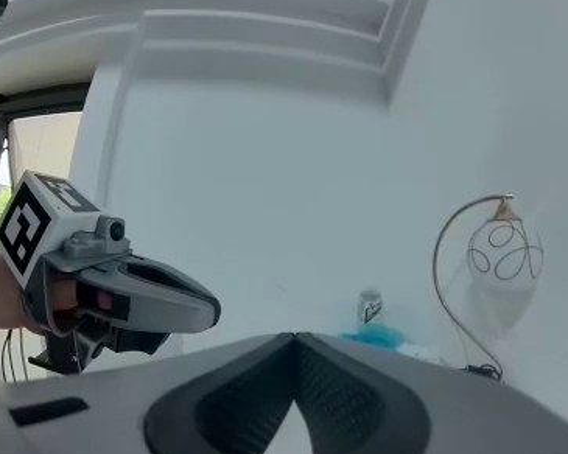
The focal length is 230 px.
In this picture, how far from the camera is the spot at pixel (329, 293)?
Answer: 69.6 cm
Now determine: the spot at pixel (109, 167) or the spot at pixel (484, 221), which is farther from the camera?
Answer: the spot at pixel (109, 167)
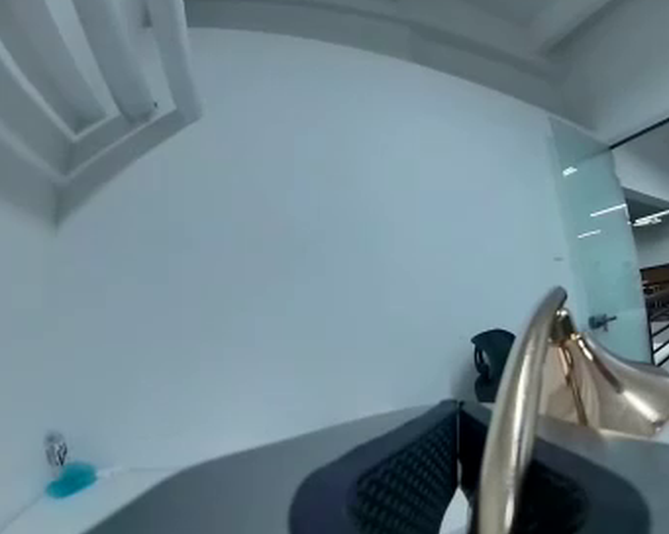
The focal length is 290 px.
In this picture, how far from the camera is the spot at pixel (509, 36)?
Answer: 171.7 cm
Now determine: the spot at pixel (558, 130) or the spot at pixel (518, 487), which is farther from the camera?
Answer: the spot at pixel (558, 130)
